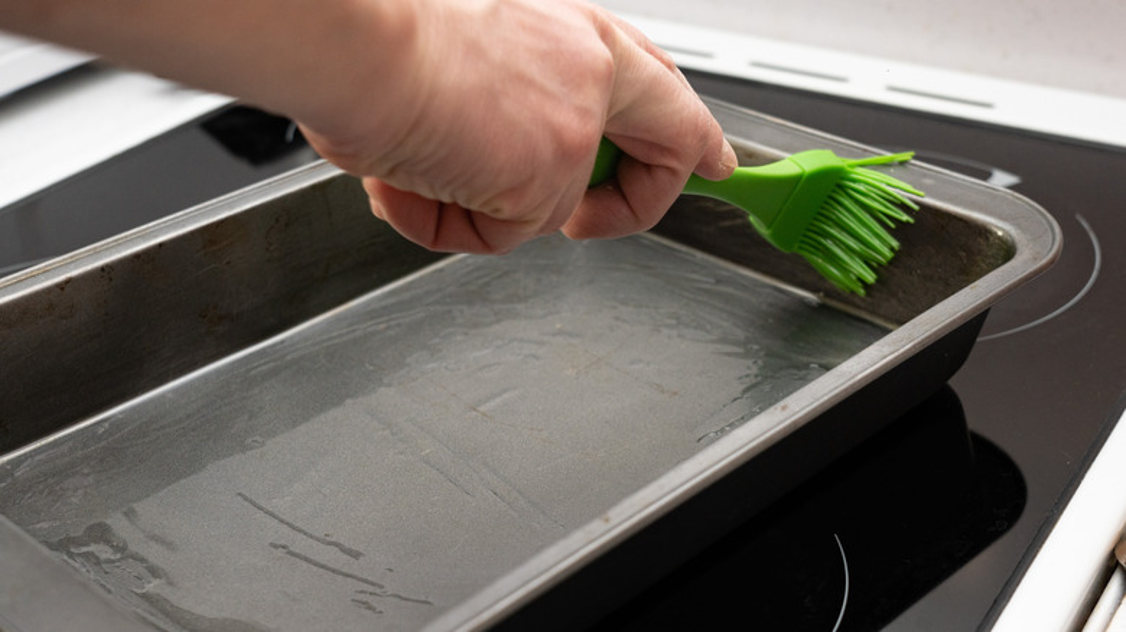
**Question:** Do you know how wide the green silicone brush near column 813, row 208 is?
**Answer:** around 1.3 inches

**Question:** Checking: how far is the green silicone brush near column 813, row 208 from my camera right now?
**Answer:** around 18.9 inches

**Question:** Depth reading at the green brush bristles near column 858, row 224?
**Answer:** around 18.7 inches

